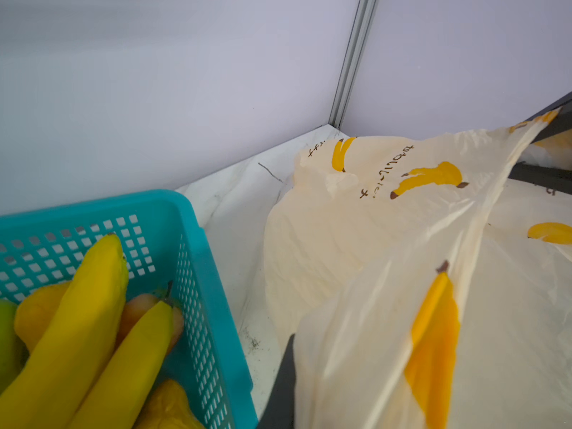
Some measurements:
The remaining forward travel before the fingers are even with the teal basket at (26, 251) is 11.9cm.
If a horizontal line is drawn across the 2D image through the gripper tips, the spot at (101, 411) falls below it.
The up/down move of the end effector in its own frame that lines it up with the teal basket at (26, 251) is 3.8cm down.
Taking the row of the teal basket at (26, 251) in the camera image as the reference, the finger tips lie below it.
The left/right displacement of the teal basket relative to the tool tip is 24.7cm left.
